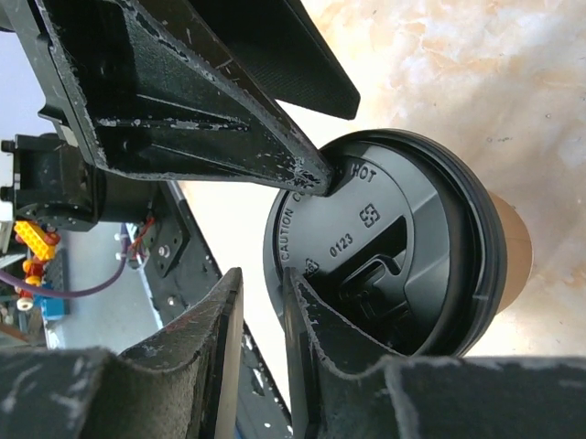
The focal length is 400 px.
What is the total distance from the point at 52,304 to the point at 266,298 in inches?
22.54

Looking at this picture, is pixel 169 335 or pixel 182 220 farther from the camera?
pixel 182 220

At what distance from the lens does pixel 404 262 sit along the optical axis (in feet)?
0.392

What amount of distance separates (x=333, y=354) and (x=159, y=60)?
0.097 m

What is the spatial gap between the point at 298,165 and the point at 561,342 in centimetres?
14.3

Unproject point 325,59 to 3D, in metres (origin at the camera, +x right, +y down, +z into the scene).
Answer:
(0.012, -0.062, 0.154)

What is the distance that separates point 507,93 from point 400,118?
59 mm

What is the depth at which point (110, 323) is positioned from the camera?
0.547 meters

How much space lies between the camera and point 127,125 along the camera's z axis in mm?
126

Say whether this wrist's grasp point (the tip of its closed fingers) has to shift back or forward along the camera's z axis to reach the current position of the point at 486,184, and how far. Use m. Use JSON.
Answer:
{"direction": "forward", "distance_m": 0.054}

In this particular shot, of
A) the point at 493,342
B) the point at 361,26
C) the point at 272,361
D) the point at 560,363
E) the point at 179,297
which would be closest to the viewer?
the point at 560,363

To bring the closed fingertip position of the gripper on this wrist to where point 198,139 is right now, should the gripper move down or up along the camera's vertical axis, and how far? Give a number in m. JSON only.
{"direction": "up", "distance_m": 0.049}

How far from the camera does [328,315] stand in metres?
0.097

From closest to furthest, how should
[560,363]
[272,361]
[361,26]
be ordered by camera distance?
[560,363] < [361,26] < [272,361]

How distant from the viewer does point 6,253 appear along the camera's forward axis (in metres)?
1.290

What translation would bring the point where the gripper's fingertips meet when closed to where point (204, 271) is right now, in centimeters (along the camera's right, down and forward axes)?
(-7.7, 3.0, 23.9)

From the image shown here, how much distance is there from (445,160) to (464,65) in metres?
0.119

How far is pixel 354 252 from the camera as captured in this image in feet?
0.434

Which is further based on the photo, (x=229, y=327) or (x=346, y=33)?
(x=346, y=33)

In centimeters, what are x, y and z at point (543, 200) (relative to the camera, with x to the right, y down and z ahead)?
(11.4, -0.9, 18.4)

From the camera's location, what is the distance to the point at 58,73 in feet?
0.372

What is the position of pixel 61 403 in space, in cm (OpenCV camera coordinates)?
(-1.8, 1.5, 3.0)

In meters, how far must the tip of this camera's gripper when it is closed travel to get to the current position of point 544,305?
0.130

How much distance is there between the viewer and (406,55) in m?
0.239

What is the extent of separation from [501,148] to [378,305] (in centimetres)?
12.3

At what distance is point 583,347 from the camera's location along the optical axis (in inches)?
6.73

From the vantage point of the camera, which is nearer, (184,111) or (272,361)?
(184,111)
